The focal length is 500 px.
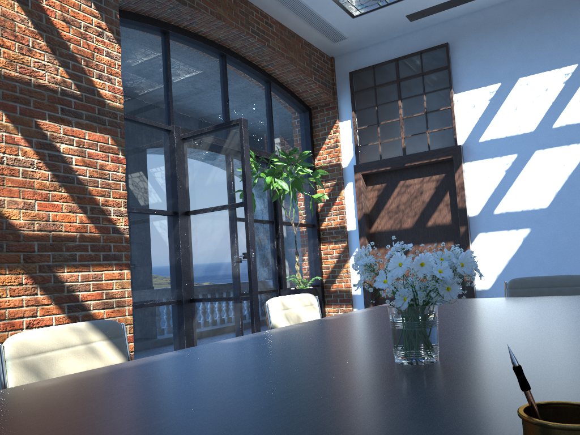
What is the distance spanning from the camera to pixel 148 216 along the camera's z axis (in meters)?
4.53

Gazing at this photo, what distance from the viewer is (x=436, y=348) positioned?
1216mm

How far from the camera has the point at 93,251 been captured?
3.46 m

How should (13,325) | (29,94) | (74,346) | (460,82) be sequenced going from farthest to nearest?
(460,82) → (29,94) → (13,325) → (74,346)

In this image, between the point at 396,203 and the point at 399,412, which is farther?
the point at 396,203

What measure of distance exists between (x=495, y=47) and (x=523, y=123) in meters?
0.97

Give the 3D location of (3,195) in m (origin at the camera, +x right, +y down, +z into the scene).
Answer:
(-1.70, -0.25, 2.98)

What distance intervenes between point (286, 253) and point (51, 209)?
137 inches

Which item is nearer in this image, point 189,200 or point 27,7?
point 27,7

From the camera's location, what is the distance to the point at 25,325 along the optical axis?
302 centimetres

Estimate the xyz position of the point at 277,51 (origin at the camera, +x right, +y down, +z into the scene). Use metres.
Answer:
(-0.14, -2.15, 5.80)

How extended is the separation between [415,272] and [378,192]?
5639mm

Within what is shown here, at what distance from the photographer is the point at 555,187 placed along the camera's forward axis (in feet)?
17.9

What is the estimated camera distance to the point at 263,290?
585cm

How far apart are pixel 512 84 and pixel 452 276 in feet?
17.7

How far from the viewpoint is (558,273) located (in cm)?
542

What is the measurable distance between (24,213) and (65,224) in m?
0.28

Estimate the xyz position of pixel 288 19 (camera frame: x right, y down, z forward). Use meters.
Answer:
(-0.02, -2.54, 5.85)

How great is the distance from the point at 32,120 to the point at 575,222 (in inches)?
204

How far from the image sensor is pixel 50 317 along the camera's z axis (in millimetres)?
3153

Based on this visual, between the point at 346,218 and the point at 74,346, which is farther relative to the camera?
the point at 346,218

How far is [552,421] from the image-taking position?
1.79 ft

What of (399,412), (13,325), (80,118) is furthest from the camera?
(80,118)
